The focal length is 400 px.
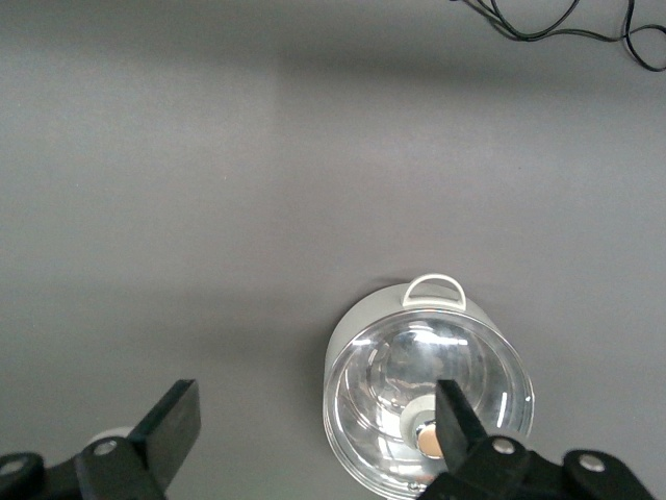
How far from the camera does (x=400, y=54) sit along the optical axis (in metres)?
0.531

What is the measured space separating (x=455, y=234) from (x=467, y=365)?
180mm

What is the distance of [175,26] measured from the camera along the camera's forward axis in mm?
534

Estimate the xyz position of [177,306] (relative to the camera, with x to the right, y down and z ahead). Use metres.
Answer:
(-0.234, 0.081, 0.592)

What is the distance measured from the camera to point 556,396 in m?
0.593

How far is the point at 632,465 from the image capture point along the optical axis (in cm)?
60.4

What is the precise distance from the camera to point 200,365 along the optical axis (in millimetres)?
604

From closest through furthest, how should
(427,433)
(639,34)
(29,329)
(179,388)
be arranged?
1. (179,388)
2. (427,433)
3. (639,34)
4. (29,329)

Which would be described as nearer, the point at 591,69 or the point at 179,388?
the point at 179,388

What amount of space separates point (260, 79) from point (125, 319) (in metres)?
0.399

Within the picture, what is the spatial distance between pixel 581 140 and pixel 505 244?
0.559 feet

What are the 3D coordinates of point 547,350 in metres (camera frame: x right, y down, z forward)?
(0.309, 0.144, 0.583)

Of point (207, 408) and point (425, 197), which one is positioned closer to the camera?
point (425, 197)

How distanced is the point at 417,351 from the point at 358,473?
17.9cm

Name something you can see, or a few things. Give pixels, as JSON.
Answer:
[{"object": "glass lid", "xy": [427, 391]}]

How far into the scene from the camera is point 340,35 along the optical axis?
0.530 metres

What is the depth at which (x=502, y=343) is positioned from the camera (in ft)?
1.497

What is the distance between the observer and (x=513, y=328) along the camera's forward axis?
1.904 feet
